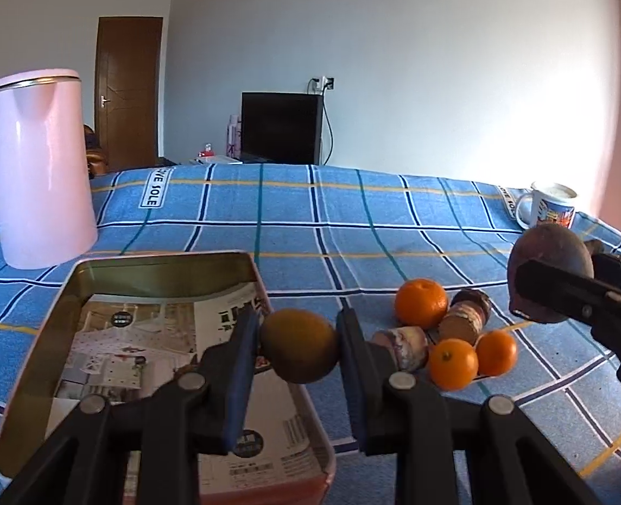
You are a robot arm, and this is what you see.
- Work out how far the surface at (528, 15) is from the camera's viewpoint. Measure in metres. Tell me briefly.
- About 0.836 m from the camera.
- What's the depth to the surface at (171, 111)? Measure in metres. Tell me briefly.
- Approximately 3.610 m.
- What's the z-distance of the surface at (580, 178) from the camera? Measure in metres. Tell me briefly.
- 0.917 m, roughly.
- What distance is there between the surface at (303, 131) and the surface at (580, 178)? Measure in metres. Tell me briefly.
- approx 1.374 m
